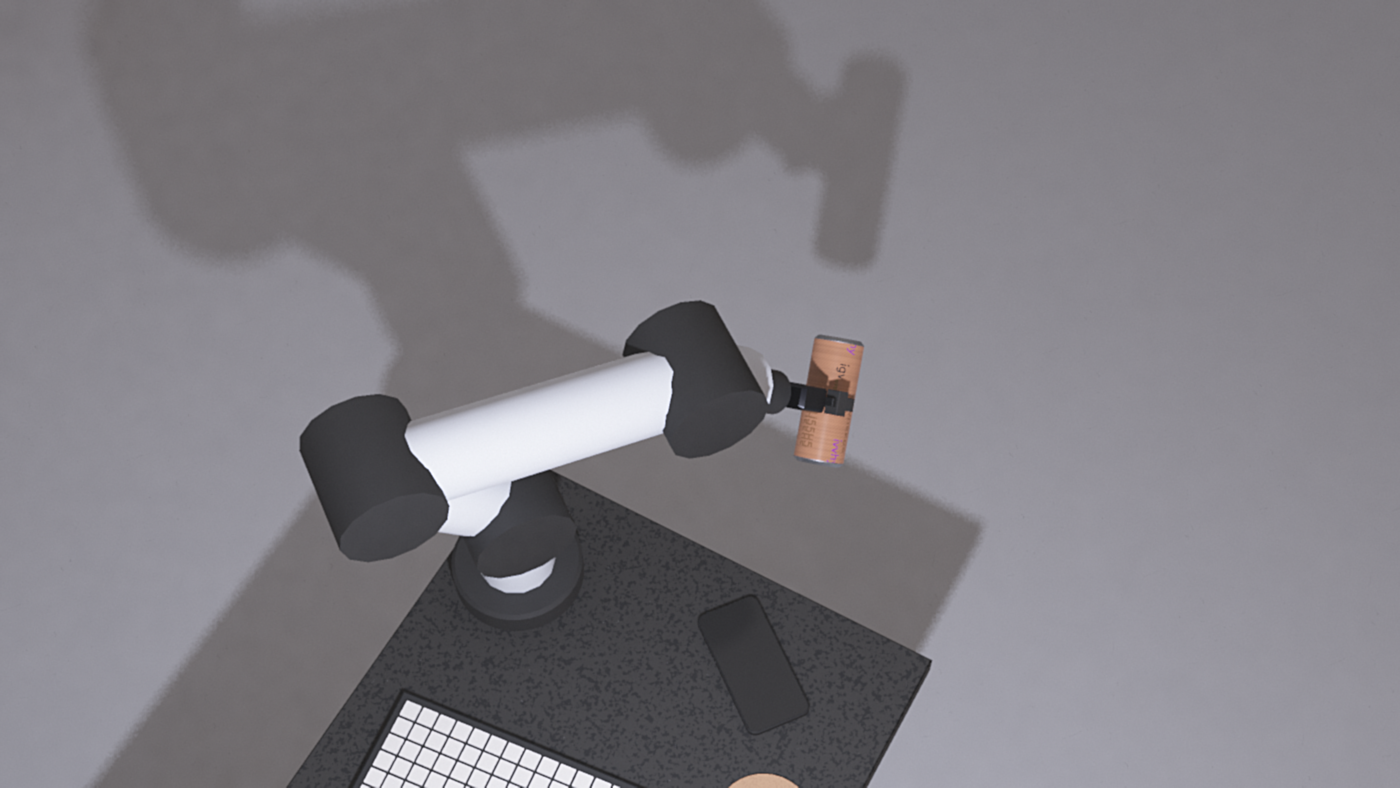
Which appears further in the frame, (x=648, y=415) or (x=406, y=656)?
(x=406, y=656)

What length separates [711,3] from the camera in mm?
3248

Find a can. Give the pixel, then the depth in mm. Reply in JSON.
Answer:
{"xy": [832, 374], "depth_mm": 1959}

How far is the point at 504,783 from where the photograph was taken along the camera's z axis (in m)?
1.86

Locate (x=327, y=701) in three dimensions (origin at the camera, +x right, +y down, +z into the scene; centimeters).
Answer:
(-50.9, 42.0, 258.8)

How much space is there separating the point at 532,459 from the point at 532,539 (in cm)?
11.6

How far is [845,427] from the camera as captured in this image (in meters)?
1.97

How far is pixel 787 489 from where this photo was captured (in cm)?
275.5

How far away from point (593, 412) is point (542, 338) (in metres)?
1.16

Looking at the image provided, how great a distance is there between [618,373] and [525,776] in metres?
0.42

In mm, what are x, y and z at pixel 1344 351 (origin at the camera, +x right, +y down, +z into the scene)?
(978, -65, 2873)

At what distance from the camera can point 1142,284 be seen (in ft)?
9.64

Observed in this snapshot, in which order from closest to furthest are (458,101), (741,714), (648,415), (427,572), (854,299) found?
1. (648,415)
2. (741,714)
3. (427,572)
4. (854,299)
5. (458,101)

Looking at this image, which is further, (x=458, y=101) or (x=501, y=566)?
(x=458, y=101)

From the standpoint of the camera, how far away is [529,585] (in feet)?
6.35

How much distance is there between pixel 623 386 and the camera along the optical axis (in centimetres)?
176.3

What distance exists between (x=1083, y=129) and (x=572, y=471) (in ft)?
3.39

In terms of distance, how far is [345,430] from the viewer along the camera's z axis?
1.68 meters
